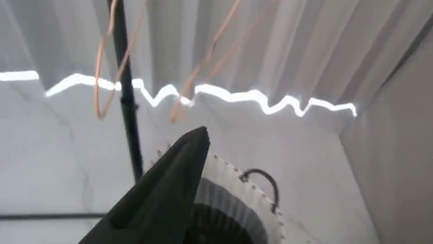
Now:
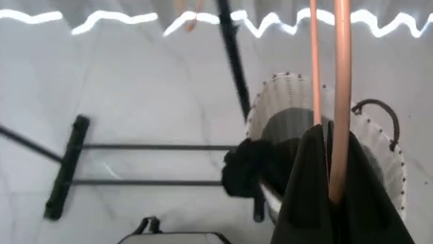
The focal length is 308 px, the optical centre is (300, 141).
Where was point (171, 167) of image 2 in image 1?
[37, 240]
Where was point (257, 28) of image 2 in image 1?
[153, 97]
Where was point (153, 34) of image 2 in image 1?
[30, 93]
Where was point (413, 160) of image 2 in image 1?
[298, 223]
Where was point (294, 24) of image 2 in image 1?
[191, 97]
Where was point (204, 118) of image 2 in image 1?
[86, 184]
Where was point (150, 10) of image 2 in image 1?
[29, 68]
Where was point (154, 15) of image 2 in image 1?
[35, 74]
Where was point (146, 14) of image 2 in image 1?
[22, 72]
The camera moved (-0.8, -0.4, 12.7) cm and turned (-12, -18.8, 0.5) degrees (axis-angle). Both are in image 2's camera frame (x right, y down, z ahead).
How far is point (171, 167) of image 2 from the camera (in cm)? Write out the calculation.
Match in image 1: (37, 240)
Lens distortion: too large to triangulate
Depth by eye ≈ 114.0 cm
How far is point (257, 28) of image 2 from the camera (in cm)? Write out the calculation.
Match in image 1: (153, 97)
Lens distortion: small
Without the rotation = (153, 97) rotated by (12, 18.8, -0.5) degrees = (259, 36)
Shift in y = 36 - 28 = 8 px, too small to triangulate
Depth by eye ≈ 139.5 cm
